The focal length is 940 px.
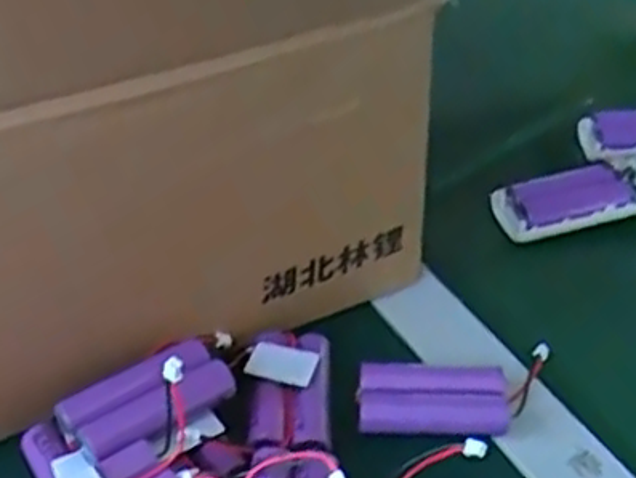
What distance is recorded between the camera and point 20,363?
0.40 meters

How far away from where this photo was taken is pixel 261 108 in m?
0.38

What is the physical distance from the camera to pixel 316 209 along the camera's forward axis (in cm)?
42.8

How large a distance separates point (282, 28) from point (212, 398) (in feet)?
0.51

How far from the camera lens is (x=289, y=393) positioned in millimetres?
421

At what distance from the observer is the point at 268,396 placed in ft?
1.37

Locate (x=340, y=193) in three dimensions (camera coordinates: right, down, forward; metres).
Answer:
(0.010, -0.021, 0.430)

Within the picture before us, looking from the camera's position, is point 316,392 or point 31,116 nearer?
point 31,116

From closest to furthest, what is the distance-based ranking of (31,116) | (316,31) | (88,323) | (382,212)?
1. (31,116)
2. (316,31)
3. (88,323)
4. (382,212)

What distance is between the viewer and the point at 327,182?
422mm

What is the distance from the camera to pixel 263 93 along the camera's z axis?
0.37 metres

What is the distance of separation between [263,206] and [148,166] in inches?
2.48

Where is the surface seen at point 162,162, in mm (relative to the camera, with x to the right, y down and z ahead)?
(-60, -30, 368)

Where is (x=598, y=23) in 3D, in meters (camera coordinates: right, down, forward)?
(0.402, -0.309, 1.340)

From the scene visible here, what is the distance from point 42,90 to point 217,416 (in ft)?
0.52

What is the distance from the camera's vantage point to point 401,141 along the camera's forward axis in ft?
1.42

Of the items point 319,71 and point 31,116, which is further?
point 319,71

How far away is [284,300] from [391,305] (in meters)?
0.07

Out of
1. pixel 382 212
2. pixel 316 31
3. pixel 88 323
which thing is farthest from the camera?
pixel 382 212

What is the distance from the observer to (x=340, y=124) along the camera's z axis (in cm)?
40.5

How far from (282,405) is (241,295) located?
0.178ft

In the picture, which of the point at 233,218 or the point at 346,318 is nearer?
the point at 233,218

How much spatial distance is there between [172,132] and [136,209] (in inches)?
1.50
